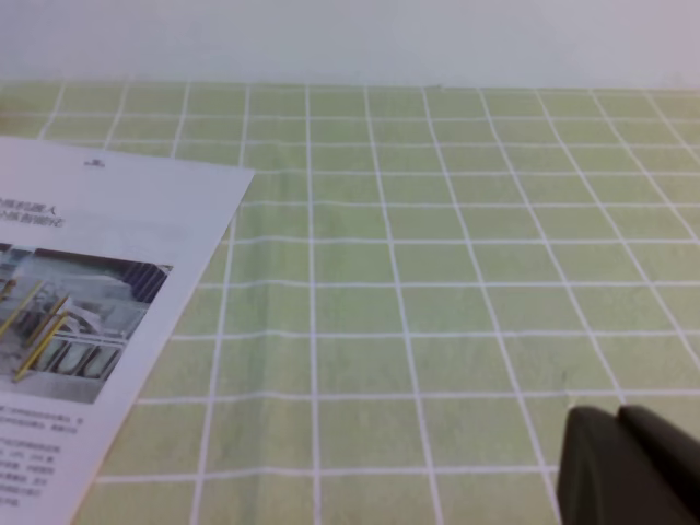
Prompt: Guess how far the book located at (88, 316) is from the lens. Measure in meters. No need to be exact. Return JSON.
Response: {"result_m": 0.34}

Prompt: I'm trying to figure out if pixel (197, 509) or pixel (614, 71) is closer to the camera. Which? Return JSON.
Response: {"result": "pixel (197, 509)"}

Prompt: Depth to pixel (329, 423), please. Measure in meters. No need to be exact. Return JSON.
Response: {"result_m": 0.30}

Prompt: Along the viewing direction, how far away is pixel (73, 474)? Measure in meters. No need to be exact. Return JSON.
Response: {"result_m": 0.27}

Prompt: how far is pixel (257, 481) from the book located at (88, 316) in real life
Measure in meters. No need to be exact. Return JSON.
Response: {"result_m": 0.13}

